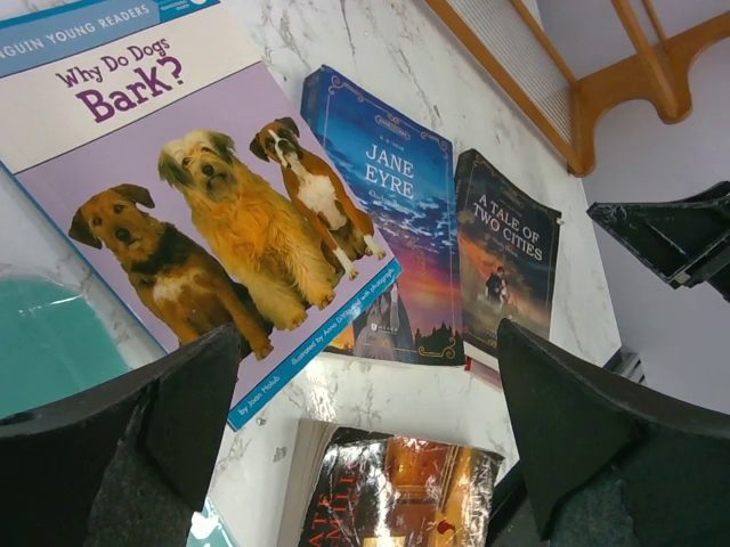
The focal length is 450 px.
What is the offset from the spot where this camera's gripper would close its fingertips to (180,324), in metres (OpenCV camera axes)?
(-0.099, 0.007, 0.085)

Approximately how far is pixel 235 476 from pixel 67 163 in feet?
0.623

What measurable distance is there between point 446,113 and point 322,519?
40.8cm

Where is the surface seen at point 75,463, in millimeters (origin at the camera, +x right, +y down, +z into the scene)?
(-44, 28, 66)

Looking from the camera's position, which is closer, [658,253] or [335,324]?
[335,324]

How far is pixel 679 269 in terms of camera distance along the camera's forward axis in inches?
13.53

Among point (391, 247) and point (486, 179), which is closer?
point (391, 247)

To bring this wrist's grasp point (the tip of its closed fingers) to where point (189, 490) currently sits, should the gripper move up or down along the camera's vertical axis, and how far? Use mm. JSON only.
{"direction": "down", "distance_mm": 34}

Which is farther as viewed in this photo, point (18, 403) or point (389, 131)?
point (389, 131)

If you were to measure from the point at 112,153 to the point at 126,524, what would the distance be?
204 millimetres

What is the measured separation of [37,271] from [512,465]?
44.7 cm

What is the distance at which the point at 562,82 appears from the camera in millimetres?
753

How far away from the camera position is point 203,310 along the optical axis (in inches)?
9.53

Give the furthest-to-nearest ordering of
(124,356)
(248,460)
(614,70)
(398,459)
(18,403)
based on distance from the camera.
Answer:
(614,70)
(398,459)
(248,460)
(124,356)
(18,403)

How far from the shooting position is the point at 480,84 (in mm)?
558

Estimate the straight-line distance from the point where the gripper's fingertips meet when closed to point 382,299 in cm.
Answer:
17.9

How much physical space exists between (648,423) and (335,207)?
24.3 centimetres

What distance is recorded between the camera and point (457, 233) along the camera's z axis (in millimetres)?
429

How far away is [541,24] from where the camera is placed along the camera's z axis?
766 millimetres

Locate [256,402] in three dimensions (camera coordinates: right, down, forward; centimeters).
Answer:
(-6.5, 7.2, 25.1)

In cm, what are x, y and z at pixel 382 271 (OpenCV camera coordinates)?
(0.8, -0.2, 30.5)

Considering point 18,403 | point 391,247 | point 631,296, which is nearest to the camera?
point 18,403

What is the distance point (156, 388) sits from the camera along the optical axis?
91 millimetres

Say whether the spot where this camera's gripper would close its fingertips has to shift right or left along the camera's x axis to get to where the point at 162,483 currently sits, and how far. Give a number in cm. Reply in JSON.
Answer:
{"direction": "left", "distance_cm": 4.2}

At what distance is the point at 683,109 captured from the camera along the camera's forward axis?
0.623 m

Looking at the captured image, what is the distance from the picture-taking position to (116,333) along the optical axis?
227 millimetres

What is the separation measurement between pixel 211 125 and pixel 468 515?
0.347 m
